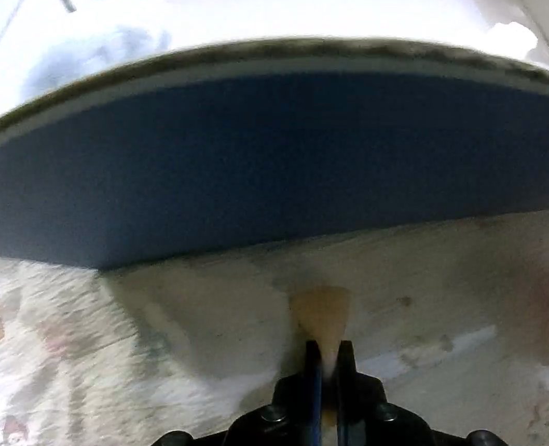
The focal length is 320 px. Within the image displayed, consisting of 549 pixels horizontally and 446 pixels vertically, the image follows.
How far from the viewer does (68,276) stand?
13.3 cm

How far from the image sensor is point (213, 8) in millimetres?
172

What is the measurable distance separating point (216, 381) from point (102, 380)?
55 millimetres

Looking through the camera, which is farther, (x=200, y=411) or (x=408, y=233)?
(x=408, y=233)

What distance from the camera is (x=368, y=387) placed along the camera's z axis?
8.3cm

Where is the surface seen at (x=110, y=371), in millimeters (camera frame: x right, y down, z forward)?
(-75, 61, 116)

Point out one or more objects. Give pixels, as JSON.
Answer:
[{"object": "white box", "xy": [279, 151]}]

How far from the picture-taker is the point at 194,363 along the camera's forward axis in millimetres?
116

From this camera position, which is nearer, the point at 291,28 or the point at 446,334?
the point at 446,334

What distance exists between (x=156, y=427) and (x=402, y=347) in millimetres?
109

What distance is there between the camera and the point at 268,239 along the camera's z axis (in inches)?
5.09

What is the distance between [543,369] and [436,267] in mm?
80

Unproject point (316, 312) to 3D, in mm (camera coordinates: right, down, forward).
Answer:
(16, 34, 119)

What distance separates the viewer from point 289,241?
0.132 metres

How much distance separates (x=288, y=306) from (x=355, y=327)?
1.10 inches

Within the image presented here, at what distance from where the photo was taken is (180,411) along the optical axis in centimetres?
10.9

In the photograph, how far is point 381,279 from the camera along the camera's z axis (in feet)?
0.409

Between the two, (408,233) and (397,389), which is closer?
(397,389)
